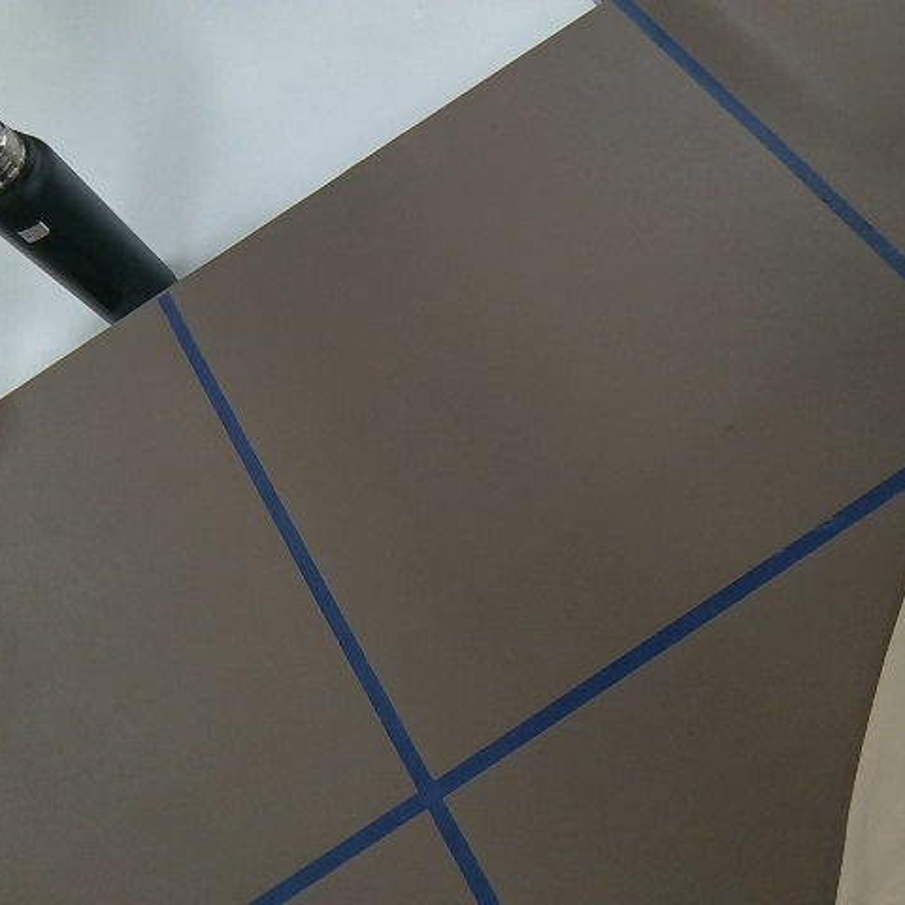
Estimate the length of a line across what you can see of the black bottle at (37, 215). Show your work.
Real size ≈ 6.6 cm
Edges: (11, 242), (76, 177)
Apparent size = √((76 − 11)² + (242 − 177)²) = 92 px
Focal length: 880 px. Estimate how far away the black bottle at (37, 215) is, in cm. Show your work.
Depth = focal length × real size ÷ apparent size = 880 × 6.6 ÷ 92 = 63.1 cm
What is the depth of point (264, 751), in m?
0.514
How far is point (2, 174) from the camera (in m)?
0.592
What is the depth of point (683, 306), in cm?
55.1
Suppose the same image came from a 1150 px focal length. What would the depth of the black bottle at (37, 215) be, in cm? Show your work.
Depth = focal length × real size ÷ apparent size = 1150 × 6.6 ÷ 92 = 82.5 cm
